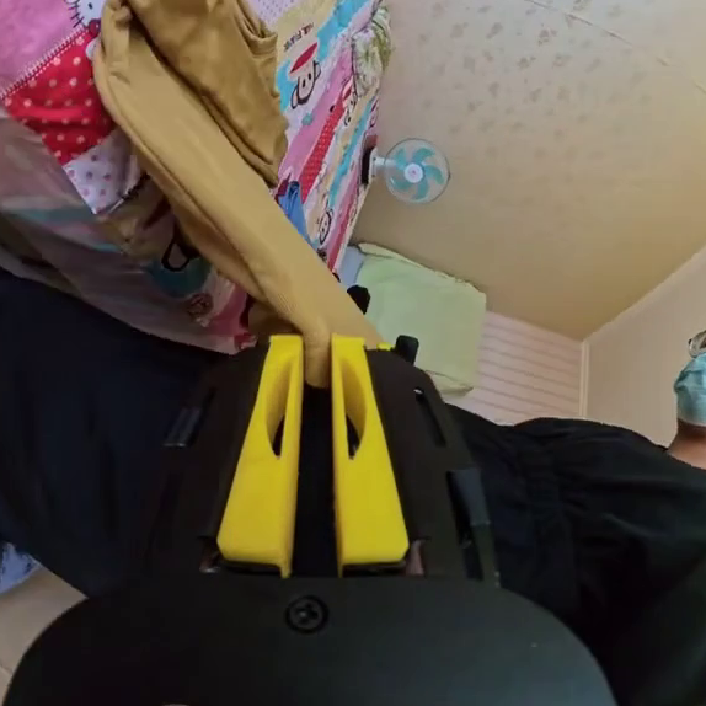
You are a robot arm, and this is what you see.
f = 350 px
Which is nearer in depth, pixel (303, 54) or pixel (535, 244)? pixel (303, 54)
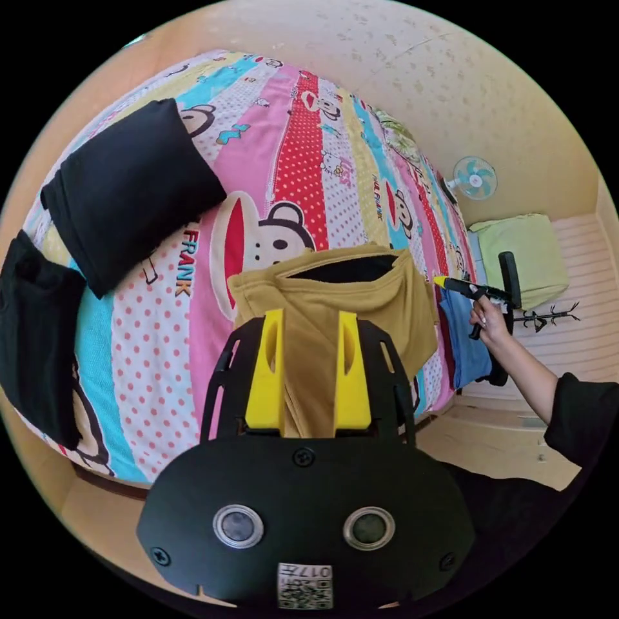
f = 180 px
Which is nearer in depth, pixel (222, 304) or pixel (430, 264)? pixel (222, 304)
